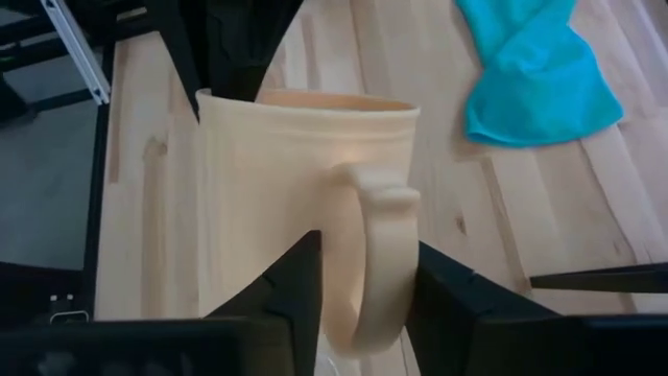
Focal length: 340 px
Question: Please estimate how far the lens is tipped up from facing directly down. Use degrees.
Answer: 19°

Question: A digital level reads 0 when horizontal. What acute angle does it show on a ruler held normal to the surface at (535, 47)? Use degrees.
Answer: 79°

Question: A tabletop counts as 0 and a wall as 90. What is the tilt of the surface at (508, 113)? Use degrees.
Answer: 27°

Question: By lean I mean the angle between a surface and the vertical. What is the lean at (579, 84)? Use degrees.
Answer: 66°

